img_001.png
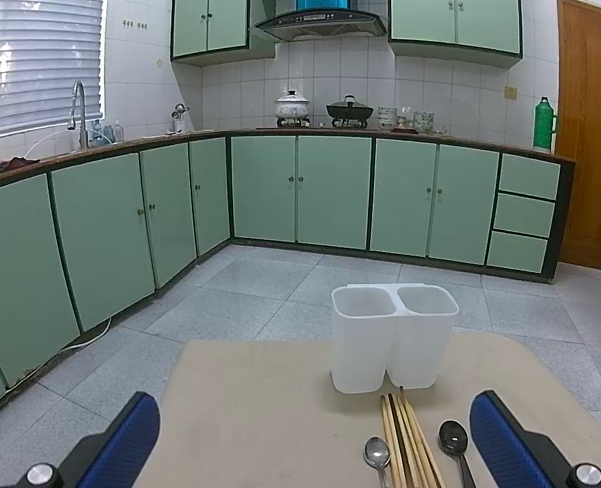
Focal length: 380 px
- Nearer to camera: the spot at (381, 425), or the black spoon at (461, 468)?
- The black spoon at (461, 468)
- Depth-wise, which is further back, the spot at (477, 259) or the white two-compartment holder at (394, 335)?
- The spot at (477, 259)
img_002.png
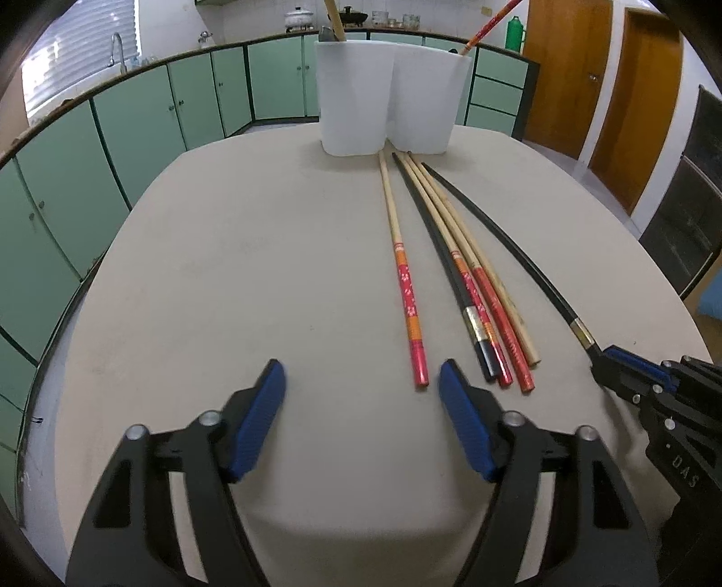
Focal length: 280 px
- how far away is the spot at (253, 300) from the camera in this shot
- 0.15 m
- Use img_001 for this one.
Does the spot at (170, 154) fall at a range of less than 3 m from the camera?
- Yes
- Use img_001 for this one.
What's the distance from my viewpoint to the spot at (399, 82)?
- 2.48 m
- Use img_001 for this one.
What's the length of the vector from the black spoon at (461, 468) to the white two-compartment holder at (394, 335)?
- 0.17 m
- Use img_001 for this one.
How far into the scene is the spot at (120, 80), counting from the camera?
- 2.09 m
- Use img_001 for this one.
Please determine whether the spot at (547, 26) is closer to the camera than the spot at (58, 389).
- No
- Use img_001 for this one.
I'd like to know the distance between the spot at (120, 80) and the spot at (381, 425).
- 2.47 m
